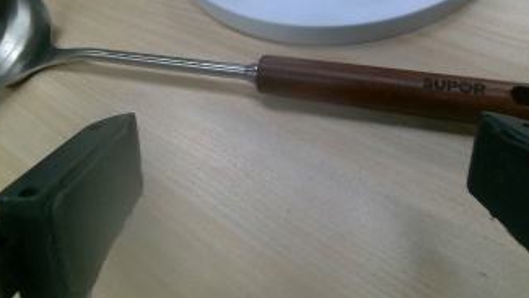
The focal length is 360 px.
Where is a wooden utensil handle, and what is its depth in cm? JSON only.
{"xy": [422, 93], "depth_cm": 13.5}
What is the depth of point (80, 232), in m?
0.066
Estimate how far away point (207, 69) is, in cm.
16.8
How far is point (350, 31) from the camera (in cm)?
16.6
